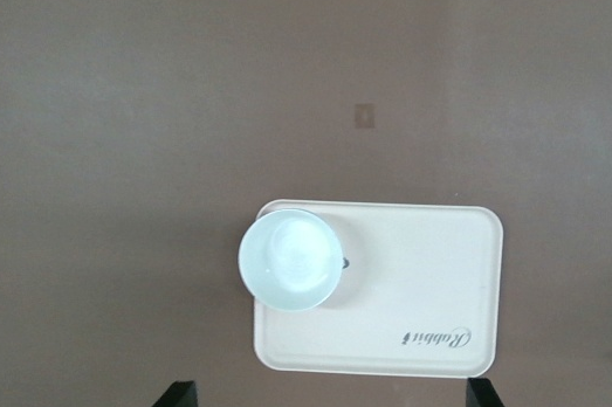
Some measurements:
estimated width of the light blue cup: 5 inches
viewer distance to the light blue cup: 22 inches
